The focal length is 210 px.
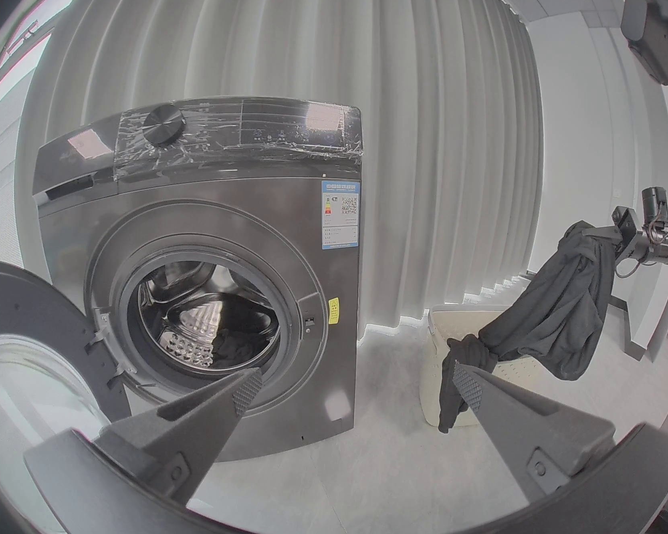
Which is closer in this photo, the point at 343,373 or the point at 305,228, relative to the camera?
the point at 305,228

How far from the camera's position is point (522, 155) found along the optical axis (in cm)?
110.6

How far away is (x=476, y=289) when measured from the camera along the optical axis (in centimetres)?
132.6

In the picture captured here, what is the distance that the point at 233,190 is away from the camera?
26.6 cm

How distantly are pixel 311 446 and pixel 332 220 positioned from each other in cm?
64.5

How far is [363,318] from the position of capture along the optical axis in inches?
39.48

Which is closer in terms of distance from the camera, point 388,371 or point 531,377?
point 531,377

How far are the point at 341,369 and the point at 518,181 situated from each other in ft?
6.002

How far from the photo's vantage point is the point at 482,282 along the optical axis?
1307mm

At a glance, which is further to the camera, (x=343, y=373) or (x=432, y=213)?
(x=432, y=213)

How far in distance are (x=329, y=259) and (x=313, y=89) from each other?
63.0 centimetres

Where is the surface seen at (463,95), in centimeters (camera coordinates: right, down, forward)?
(65.9, -91.0, 76.7)

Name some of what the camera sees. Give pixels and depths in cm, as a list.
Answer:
- drum (201, 319): 57.7 cm

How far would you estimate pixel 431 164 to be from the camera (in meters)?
0.857

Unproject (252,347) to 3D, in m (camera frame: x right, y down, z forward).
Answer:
(-0.250, 0.243, 0.590)

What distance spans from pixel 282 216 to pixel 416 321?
3.513 ft

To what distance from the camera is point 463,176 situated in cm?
96.6

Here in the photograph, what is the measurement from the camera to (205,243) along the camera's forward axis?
0.285 m
